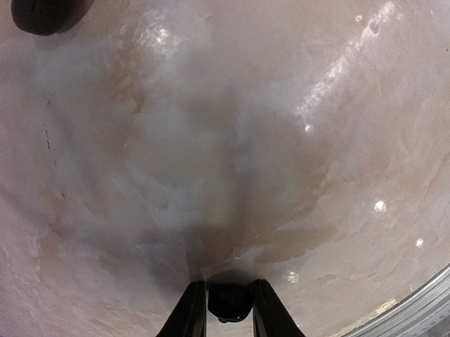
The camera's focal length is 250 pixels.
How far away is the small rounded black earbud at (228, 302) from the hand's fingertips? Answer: 1.0 centimeters
